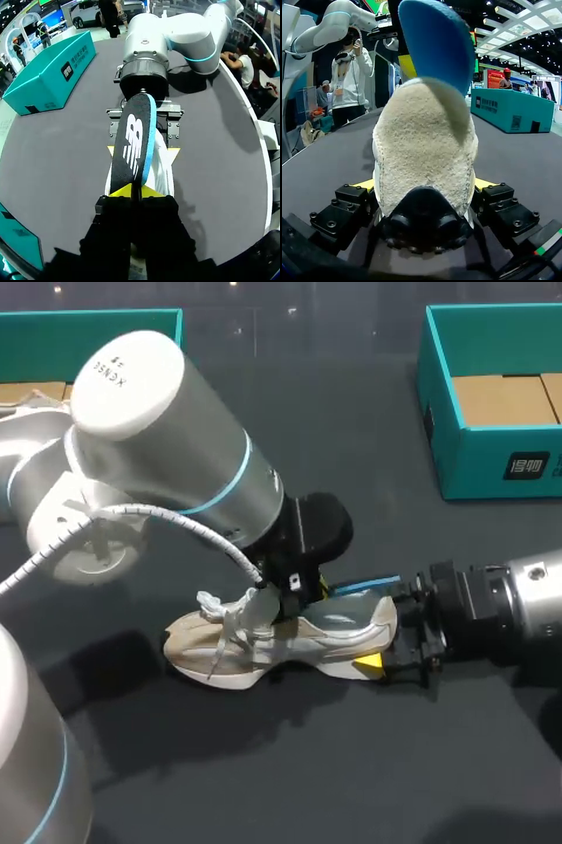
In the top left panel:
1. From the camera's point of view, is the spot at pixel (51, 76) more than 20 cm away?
yes
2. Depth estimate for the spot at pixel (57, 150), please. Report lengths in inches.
10.4 in
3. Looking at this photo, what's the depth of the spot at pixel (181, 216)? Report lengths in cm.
19.1 cm
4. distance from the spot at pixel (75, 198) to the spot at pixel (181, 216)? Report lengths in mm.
218 mm
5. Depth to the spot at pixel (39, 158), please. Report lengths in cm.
25.7 cm
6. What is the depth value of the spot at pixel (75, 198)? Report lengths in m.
0.215 m
